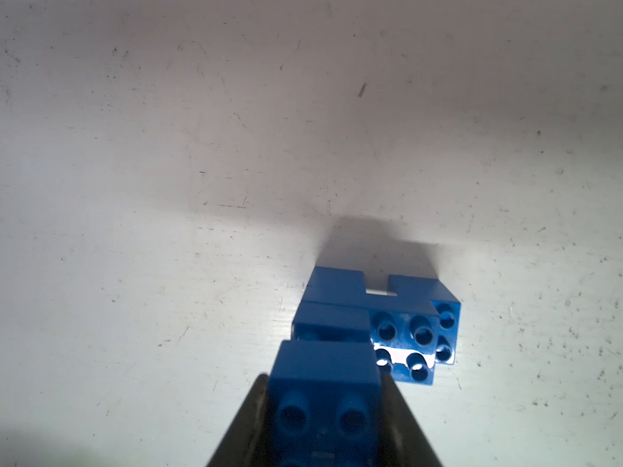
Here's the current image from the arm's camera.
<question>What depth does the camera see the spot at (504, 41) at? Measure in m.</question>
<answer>Estimated at 0.161 meters.</answer>
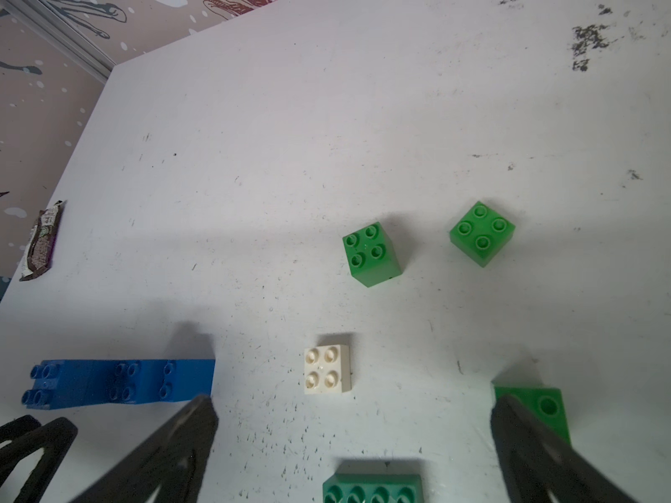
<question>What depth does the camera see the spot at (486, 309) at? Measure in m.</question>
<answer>Estimated at 0.199 meters.</answer>
